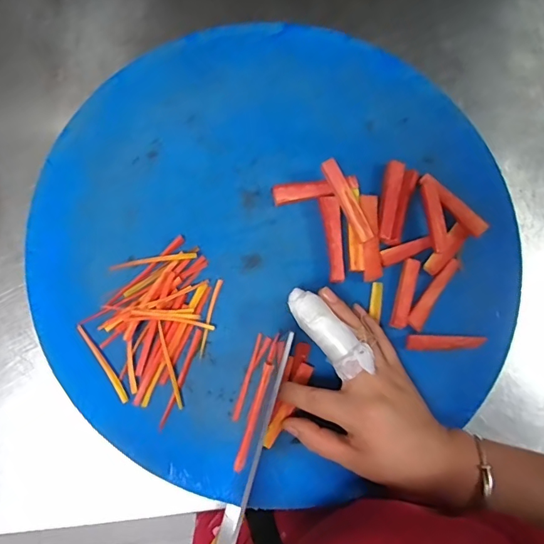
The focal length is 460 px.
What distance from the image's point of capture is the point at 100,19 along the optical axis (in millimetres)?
503

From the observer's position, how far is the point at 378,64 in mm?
436

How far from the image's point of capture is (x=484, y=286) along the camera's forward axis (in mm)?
403

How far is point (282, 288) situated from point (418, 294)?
4.54 inches

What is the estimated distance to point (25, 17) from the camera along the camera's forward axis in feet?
1.577

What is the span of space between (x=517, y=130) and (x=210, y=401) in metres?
0.464

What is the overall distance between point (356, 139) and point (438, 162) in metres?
0.077

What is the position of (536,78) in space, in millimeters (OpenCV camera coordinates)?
(314, -231, 547)

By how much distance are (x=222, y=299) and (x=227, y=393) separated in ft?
0.249

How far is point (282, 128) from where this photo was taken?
1.353ft

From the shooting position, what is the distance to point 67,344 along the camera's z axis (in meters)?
0.363

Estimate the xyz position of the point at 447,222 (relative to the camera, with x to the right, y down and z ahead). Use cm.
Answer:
(15.1, -4.3, 39.6)

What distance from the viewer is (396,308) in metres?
0.385

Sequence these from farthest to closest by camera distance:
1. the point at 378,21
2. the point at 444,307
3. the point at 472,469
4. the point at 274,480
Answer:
the point at 378,21 → the point at 444,307 → the point at 274,480 → the point at 472,469

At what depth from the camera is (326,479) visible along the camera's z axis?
361 mm

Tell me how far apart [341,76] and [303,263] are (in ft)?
0.617

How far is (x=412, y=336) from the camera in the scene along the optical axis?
38.0 centimetres

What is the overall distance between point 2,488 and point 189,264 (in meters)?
0.267

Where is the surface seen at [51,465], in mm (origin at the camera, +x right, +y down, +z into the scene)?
(-201, 176, 418)

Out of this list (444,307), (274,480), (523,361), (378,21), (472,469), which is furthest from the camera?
(378,21)

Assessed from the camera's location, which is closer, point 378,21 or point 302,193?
point 302,193

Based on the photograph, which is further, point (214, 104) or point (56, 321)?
point (214, 104)

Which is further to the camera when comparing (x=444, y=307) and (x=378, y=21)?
(x=378, y=21)
